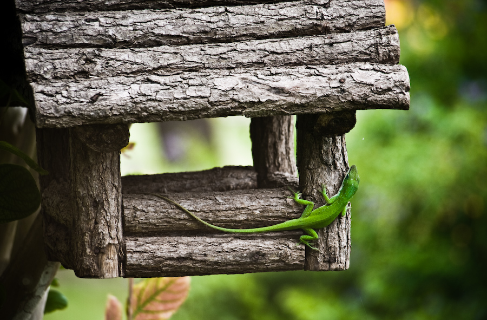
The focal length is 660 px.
<question>Please report the distance between the lens and the green lizard @ (308, 213).
A: 968 mm
B: 521 mm</question>
<answer>B: 521 mm</answer>
<question>Please report the distance between the lens and the vertical wooden post @ (329, 172).
A: 917 mm
B: 530 mm</question>
<answer>B: 530 mm</answer>
<question>Please report the distance between the lens and the bark-covered log @ (222, 95).
A: 80 mm
B: 254 mm
C: 451 mm
D: 143 mm</question>
<answer>C: 451 mm</answer>
<question>Please report the distance between the lens and the point at (368, 12).
A: 769 mm
B: 297 mm
C: 185 mm
D: 478 mm</question>
<answer>D: 478 mm</answer>
<question>Please report the distance between the lens and the point at (185, 233).
A: 1633 mm
B: 308 mm
C: 936 mm
D: 537 mm</question>
<answer>D: 537 mm</answer>
